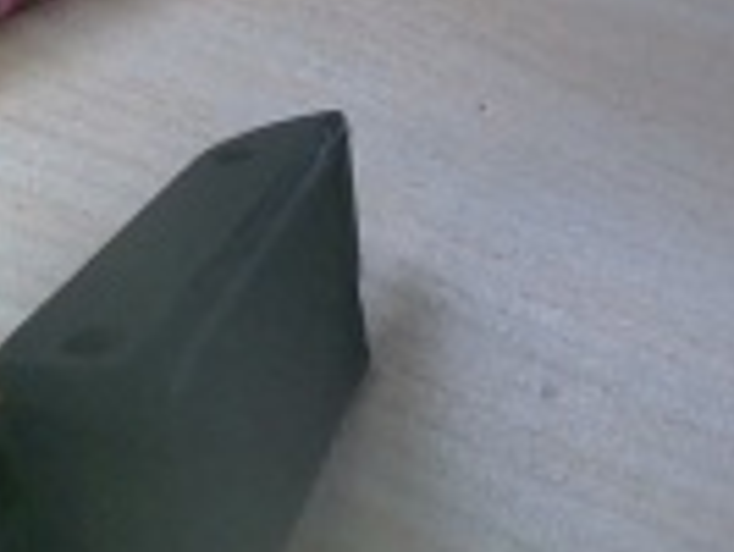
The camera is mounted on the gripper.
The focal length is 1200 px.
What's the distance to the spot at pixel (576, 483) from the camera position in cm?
10.4 cm
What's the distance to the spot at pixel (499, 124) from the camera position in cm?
11.8 cm
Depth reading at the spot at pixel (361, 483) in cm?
10.8 cm
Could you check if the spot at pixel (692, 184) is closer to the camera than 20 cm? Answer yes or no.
Yes
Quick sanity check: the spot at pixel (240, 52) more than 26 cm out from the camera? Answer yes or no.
No
